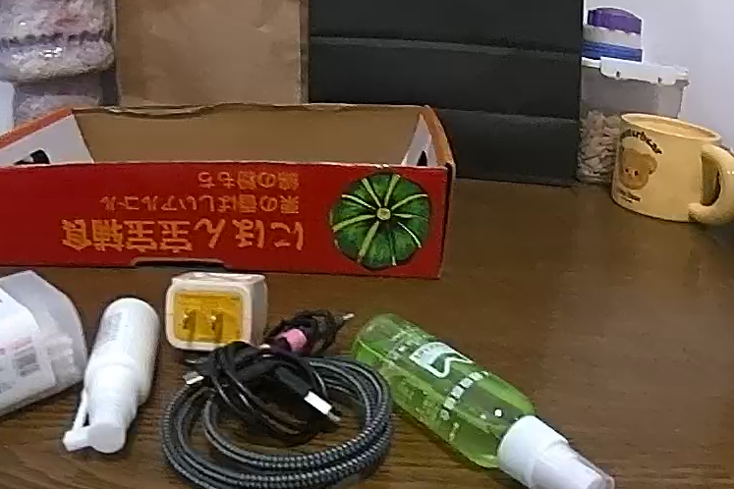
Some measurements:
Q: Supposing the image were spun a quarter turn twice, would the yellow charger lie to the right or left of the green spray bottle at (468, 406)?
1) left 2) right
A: 2)
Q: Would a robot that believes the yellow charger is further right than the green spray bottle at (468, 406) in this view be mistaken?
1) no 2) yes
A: 2)
